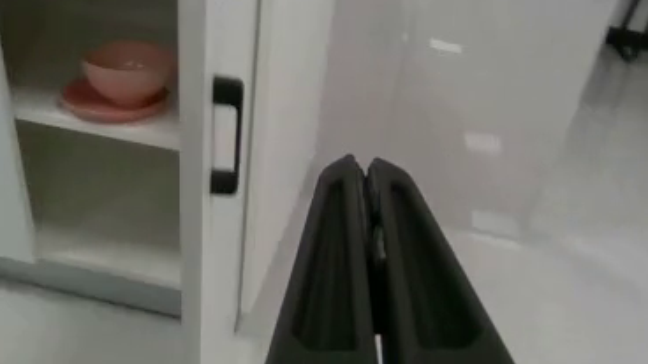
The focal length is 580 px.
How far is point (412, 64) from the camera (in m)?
1.345
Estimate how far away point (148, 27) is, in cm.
122.2
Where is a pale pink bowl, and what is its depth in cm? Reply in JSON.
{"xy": [129, 65], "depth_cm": 96.9}
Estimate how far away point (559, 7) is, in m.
1.226
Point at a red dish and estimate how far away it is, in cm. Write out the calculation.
Position in the image: (90, 106)
Endpoints: (62, 96), (163, 111)
Apparent size = √((163 − 62)² + (111 − 96)²) = 102 px
Actual size ≈ 16.6 cm
Depth = focal length × actual size ÷ apparent size = 580 × 16.6 ÷ 102 = 94.4 cm
